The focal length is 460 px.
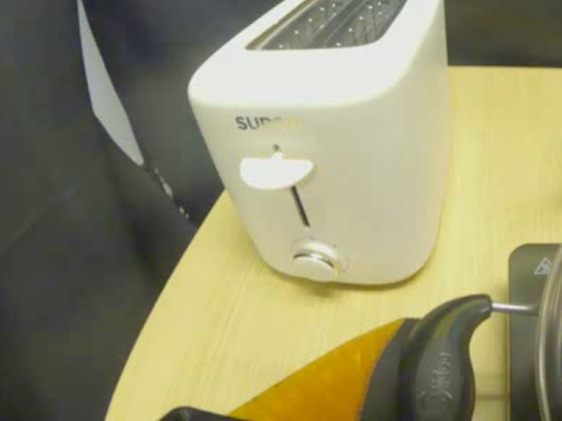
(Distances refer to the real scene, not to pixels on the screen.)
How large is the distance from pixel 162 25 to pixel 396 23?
502mm

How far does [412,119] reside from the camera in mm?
226

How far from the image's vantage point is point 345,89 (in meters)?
0.195

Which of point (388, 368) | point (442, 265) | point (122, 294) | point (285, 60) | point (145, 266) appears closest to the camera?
point (388, 368)

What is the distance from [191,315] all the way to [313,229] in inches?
5.38

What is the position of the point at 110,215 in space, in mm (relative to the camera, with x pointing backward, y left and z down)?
(-683, 279, 22)

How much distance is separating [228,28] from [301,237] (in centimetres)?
44.9

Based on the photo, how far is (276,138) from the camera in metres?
0.220

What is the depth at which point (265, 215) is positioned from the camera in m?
0.274

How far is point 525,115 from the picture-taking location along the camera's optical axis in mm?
414

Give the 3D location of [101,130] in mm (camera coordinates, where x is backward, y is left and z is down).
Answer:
(-693, 311, -124)

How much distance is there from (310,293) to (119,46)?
0.606m

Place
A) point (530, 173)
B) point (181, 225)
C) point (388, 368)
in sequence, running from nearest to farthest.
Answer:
point (388, 368)
point (530, 173)
point (181, 225)

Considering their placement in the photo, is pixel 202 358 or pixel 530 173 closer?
pixel 202 358

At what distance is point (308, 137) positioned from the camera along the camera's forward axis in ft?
0.699

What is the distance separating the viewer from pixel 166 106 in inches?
30.43

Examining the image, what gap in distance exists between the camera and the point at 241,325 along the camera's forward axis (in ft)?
1.041

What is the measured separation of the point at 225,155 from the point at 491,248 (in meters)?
0.210

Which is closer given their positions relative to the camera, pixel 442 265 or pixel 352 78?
pixel 352 78

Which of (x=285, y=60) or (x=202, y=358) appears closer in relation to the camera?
(x=285, y=60)

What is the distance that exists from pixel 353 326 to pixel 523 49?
44.0 centimetres

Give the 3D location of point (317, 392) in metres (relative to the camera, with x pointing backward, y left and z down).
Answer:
(-0.109, -0.004, 0.054)

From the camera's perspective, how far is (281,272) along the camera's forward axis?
1.141ft
